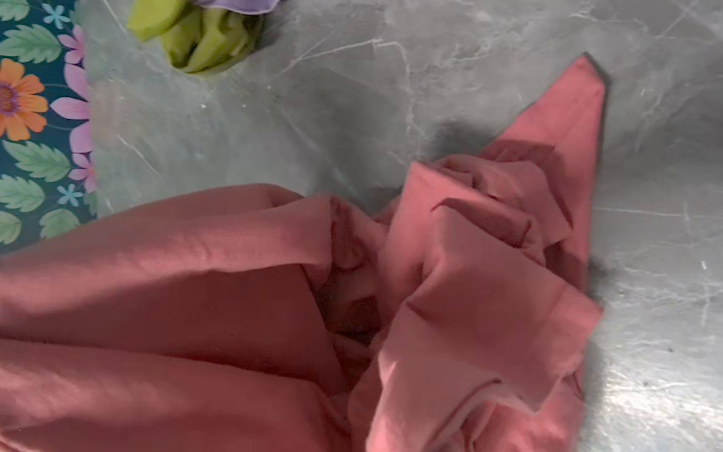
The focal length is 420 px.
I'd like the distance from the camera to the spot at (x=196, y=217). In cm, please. 20.1
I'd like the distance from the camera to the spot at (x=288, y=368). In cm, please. 21.0
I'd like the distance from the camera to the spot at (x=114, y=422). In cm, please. 15.5
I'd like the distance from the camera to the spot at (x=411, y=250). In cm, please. 24.0
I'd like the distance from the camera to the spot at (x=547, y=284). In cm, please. 19.9
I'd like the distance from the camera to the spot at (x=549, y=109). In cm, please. 22.9
